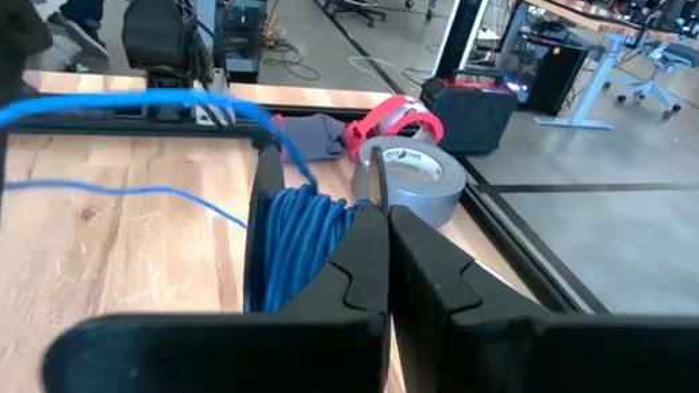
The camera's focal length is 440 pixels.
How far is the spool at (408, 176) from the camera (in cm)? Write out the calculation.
Real size ≈ 12.6 cm
Endpoints: (358, 159), (458, 194)
Size in the image = √((458 - 358)² + (194 - 159)²) = 106 px
Distance = focal length · real size / size in the image = 440 · 12.6 / 106 = 52.3 cm
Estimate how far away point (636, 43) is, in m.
2.847
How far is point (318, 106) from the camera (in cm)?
74.0
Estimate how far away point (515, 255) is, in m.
0.486
